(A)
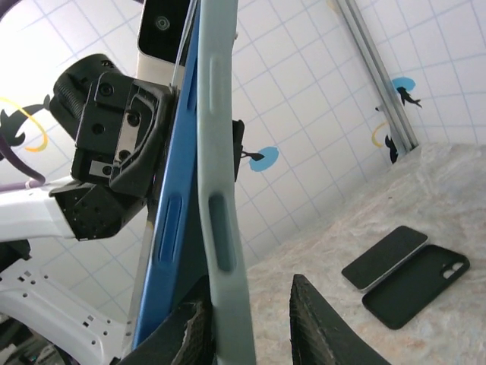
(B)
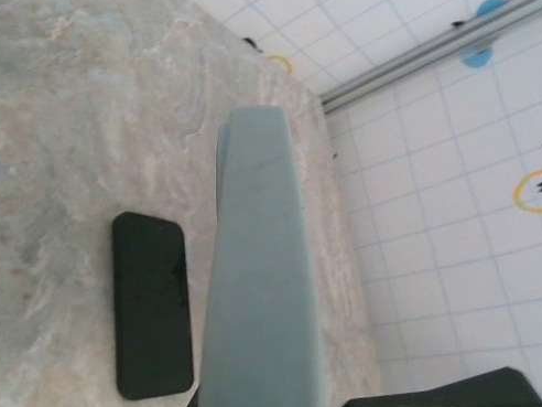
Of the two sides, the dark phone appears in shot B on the left.
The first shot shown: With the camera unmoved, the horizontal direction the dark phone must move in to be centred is left.
